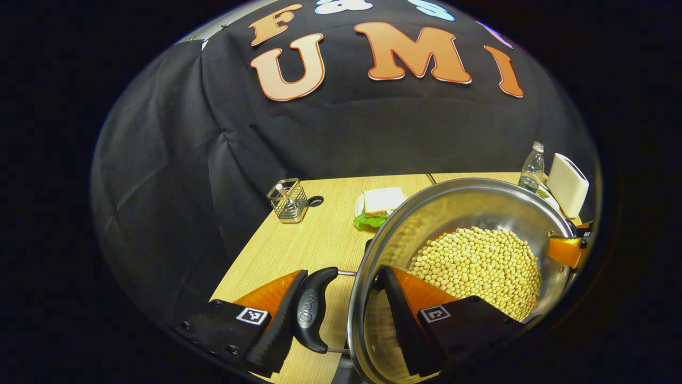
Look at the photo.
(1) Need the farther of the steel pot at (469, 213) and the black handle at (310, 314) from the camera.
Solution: Comparing the black handle at (310, 314) and the steel pot at (469, 213), the more distant object is the steel pot.
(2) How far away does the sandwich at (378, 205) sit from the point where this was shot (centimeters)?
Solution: The camera sees the sandwich at (378, 205) at a depth of 38.2 centimetres.
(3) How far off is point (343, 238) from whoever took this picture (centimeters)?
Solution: The distance between the lens and point (343, 238) is 37.7 centimetres.
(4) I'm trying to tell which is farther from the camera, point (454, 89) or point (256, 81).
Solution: Checking point (454, 89) against point (256, 81), the farther from the camera turns out to be point (256, 81).
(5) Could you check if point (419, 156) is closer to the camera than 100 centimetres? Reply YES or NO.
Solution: YES
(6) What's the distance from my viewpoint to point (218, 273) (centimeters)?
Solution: The camera sees point (218, 273) at a depth of 48.0 centimetres.
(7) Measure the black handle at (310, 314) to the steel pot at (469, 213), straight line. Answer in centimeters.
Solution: The real-world distance between the black handle at (310, 314) and the steel pot at (469, 213) is approximately 21.5 centimetres.
